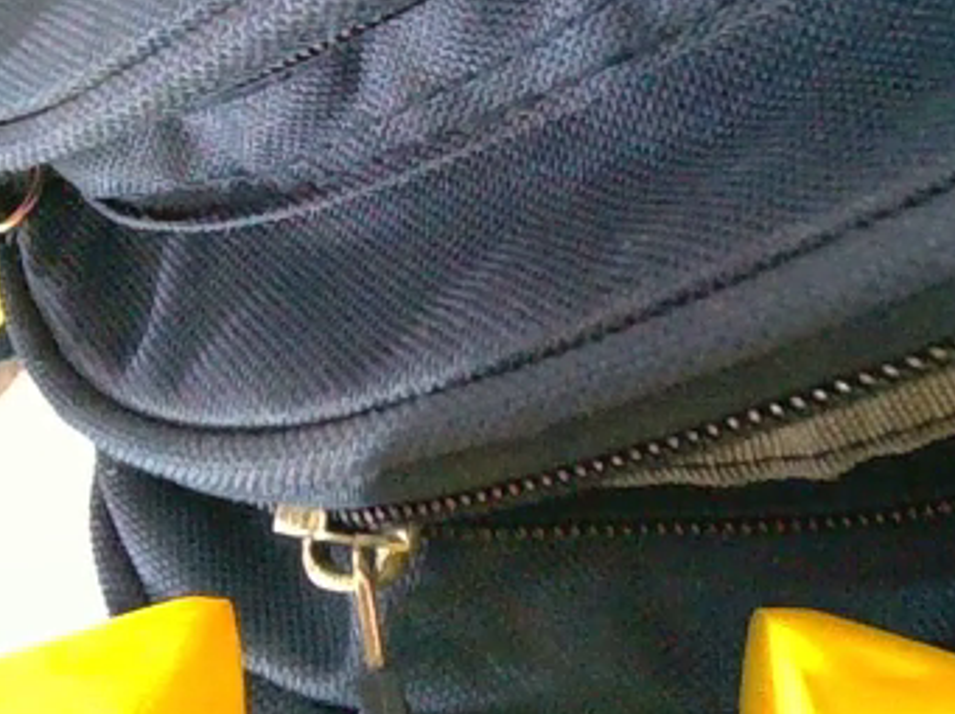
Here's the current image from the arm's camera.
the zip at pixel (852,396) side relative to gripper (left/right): right
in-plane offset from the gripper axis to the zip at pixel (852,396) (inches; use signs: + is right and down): 1.2, -0.8
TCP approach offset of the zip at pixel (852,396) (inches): 0.3
